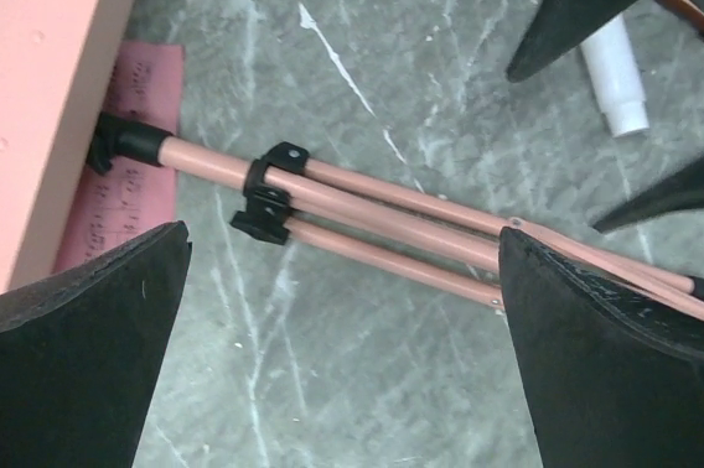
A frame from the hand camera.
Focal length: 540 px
### What distance is the legs located at (396, 216) from the robot's fingertips?
(a) 174 millimetres (b) 86 millimetres
(a)

### Do you need to move left to be aligned with the pink page located at (127, 206)?
(a) Yes (b) No
(a)

### how far ahead of the gripper tips is the pink page located at (127, 206) along its axis
(a) 69 millimetres (b) 117 millimetres
(b)

